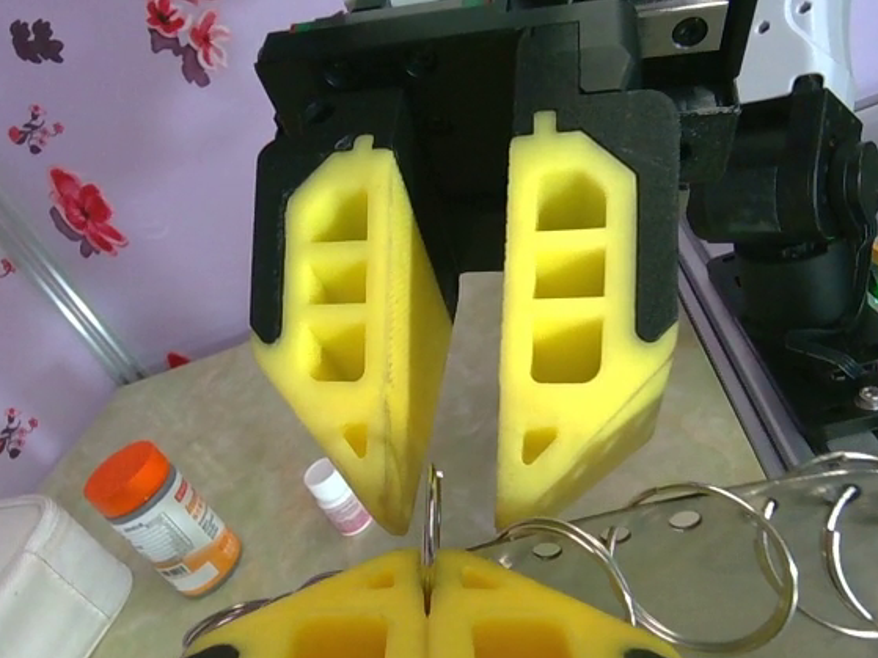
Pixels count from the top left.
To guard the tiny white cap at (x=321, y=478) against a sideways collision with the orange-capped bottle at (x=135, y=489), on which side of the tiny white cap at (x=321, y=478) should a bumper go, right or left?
left
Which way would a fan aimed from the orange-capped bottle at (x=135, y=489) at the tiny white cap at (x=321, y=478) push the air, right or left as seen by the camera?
right
